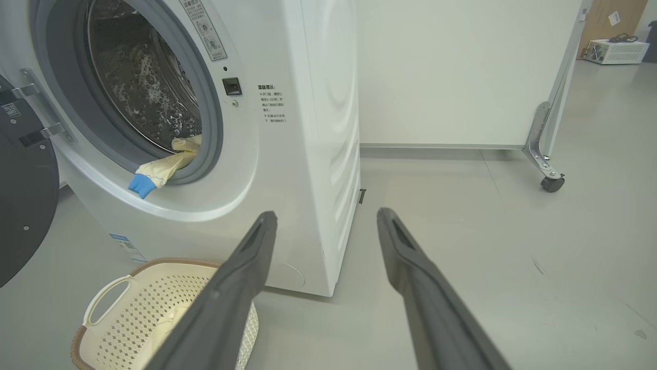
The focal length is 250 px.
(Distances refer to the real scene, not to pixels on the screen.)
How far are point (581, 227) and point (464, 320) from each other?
0.877 meters

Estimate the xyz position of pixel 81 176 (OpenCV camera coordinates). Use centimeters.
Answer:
(-50.4, -1.9, 50.5)

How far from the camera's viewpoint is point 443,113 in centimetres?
89.5

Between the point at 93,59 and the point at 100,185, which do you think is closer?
the point at 93,59

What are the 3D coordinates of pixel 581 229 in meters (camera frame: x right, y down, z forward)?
(0.665, 0.118, 0.653)

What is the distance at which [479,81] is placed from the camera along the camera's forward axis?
0.813 m

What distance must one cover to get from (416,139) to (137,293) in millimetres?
939

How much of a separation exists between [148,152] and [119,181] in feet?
0.280

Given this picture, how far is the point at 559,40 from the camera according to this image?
0.709 m

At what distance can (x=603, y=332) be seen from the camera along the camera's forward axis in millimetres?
451

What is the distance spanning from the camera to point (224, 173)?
42.7cm

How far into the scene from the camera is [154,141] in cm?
54.0

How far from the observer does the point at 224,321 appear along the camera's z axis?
2.59 inches

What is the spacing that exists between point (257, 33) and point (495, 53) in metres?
0.799

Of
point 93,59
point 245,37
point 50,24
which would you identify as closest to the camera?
point 245,37

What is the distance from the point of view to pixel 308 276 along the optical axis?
519 mm

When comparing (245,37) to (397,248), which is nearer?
(397,248)

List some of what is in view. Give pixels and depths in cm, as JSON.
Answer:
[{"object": "white wheeled panel", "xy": [436, 76], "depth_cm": 83.2}]
